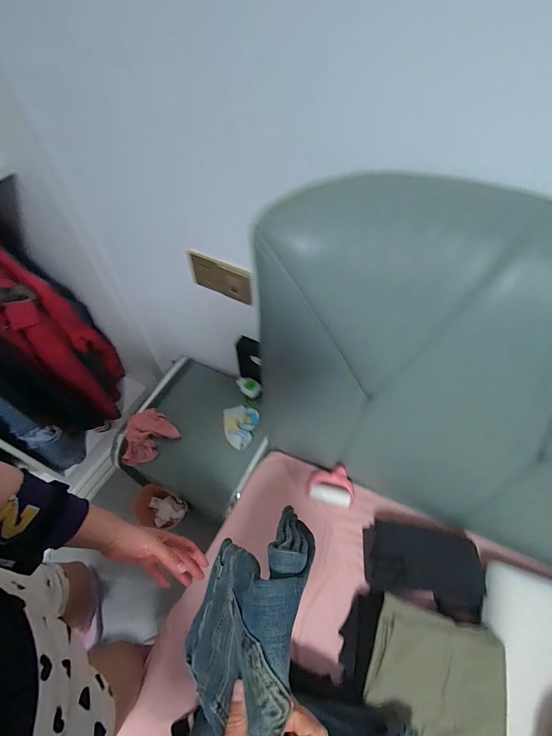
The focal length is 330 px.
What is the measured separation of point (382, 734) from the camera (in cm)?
41.8

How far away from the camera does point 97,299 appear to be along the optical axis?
1.190 metres

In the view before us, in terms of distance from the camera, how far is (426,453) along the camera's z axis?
574 mm

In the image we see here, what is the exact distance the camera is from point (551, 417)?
0.445 m

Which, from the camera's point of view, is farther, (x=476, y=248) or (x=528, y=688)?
(x=528, y=688)

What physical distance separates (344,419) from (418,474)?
184 mm

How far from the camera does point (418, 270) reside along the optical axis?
0.438m

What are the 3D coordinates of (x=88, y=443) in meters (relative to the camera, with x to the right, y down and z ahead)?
(-0.758, 0.326, 1.324)

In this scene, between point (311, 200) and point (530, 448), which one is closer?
point (311, 200)

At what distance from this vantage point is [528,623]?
52.4 centimetres

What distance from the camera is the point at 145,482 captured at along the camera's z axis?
1141 mm

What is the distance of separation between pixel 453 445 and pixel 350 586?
1.281 feet

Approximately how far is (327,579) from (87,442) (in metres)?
1.107

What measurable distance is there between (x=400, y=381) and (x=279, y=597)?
37.0 centimetres

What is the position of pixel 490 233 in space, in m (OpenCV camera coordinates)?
(0.257, -0.152, 0.411)

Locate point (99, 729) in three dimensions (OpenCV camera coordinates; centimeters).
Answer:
(-25.1, 51.3, 39.1)

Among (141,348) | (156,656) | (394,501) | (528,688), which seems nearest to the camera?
(528,688)

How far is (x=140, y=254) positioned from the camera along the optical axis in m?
1.021

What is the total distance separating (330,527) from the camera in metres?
0.716

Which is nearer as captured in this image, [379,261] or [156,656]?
[379,261]

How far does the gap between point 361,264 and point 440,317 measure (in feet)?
0.424

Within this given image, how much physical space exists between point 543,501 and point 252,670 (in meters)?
0.555

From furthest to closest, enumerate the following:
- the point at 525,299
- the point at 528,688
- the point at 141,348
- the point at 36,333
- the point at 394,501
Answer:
1. the point at 141,348
2. the point at 36,333
3. the point at 394,501
4. the point at 528,688
5. the point at 525,299
